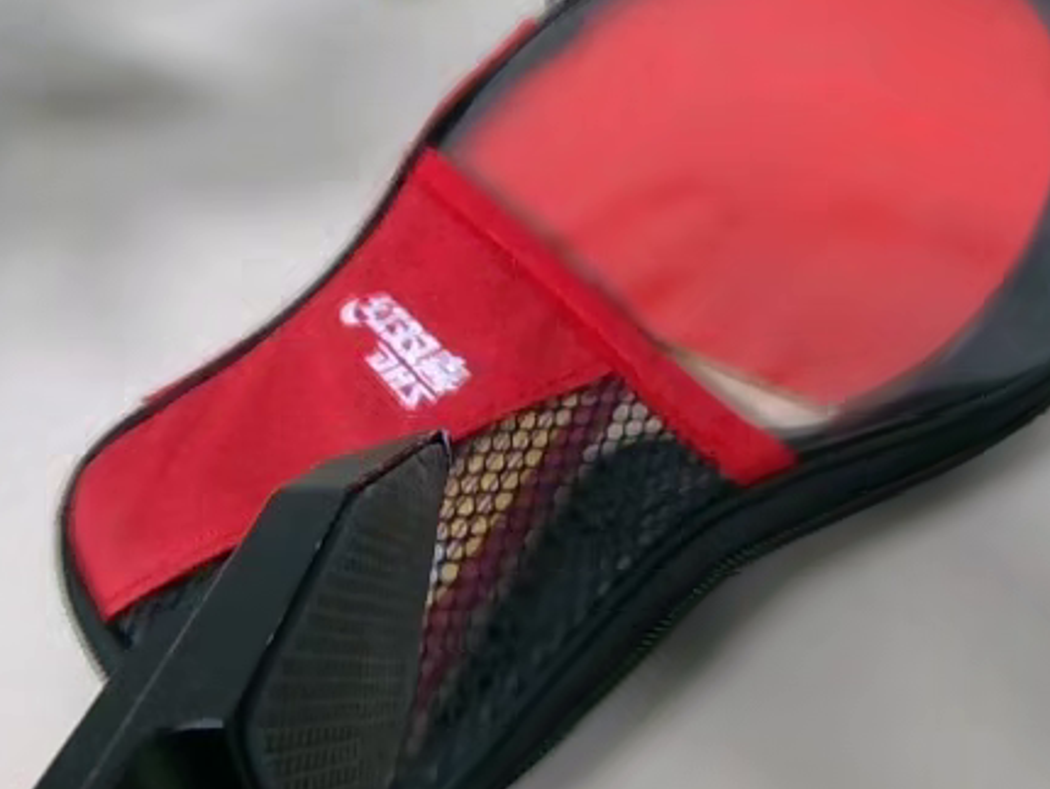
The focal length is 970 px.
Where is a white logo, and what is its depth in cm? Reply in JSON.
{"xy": [418, 370], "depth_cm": 18.9}
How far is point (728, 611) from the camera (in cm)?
16.7
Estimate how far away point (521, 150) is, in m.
0.217
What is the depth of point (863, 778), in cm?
14.9
